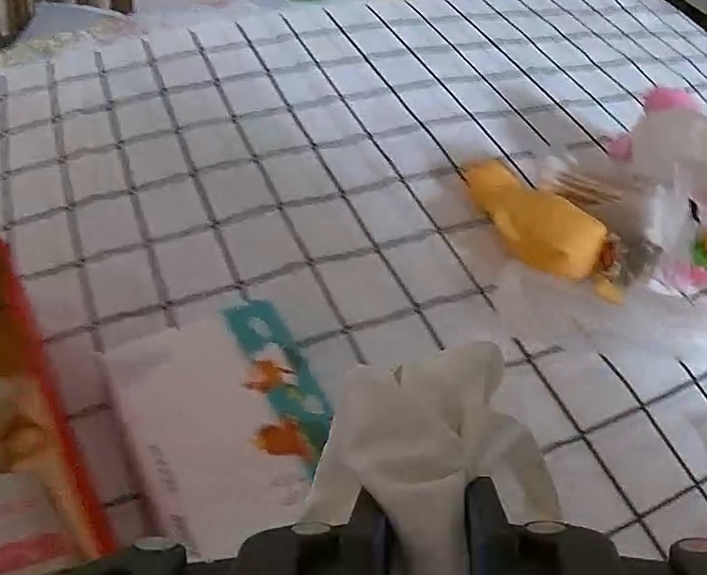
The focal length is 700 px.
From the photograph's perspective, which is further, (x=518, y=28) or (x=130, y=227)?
(x=518, y=28)

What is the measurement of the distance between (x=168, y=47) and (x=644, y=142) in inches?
13.93

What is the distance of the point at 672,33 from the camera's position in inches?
24.66

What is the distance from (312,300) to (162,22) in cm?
32.6

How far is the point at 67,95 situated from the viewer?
0.464 m

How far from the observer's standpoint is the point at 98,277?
1.162 feet

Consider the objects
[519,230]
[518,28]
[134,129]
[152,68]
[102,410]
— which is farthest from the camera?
[518,28]

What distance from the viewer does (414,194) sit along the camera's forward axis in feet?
1.358

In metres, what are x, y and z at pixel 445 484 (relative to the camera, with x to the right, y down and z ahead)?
(0.017, 0.037, 0.129)

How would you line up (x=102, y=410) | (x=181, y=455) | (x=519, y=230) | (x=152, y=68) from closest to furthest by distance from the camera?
(x=181, y=455), (x=102, y=410), (x=519, y=230), (x=152, y=68)

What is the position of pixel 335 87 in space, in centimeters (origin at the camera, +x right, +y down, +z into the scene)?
(-1.4, -14.2, 48.7)

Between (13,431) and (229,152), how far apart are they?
222 mm

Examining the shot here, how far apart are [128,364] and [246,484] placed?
0.259 ft

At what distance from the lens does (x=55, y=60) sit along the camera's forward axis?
0.496 m

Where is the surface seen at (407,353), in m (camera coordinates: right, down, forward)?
(0.025, 0.031, 0.333)

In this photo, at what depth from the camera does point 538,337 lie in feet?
1.131

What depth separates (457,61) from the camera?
52.7 cm

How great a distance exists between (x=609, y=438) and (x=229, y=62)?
1.223 ft

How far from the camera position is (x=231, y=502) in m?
0.251

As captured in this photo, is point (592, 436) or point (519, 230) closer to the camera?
point (592, 436)

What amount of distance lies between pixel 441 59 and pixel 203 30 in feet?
0.625

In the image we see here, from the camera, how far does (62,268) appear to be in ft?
1.169

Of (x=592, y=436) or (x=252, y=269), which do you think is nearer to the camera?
(x=592, y=436)
